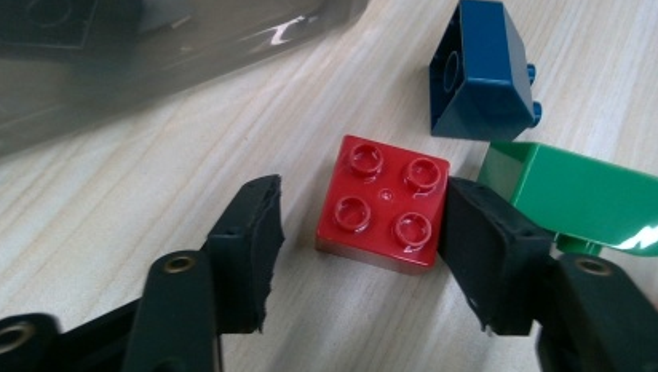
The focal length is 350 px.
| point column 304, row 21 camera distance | 13.0 cm. |
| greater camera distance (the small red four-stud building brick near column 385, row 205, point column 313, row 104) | Point column 313, row 104. |
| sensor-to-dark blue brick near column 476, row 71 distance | 9.7 cm. |
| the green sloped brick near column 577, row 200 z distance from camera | 8.4 cm. |
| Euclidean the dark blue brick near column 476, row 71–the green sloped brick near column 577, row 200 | 4.3 cm. |
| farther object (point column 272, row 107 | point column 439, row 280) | Point column 272, row 107. |
